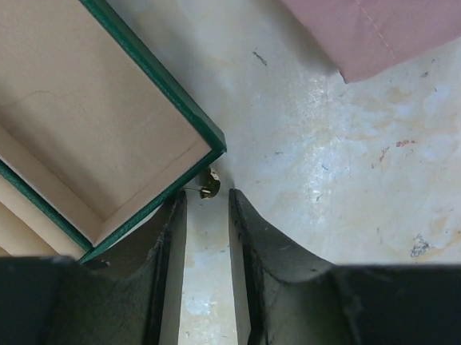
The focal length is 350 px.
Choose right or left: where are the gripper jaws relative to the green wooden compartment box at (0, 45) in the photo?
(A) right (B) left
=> (A) right
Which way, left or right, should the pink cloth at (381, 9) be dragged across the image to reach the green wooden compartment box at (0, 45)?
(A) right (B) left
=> (B) left
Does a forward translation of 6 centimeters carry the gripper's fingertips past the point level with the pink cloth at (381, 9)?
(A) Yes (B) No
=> (A) Yes
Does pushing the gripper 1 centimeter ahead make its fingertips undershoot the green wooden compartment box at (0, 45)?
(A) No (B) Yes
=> (B) Yes
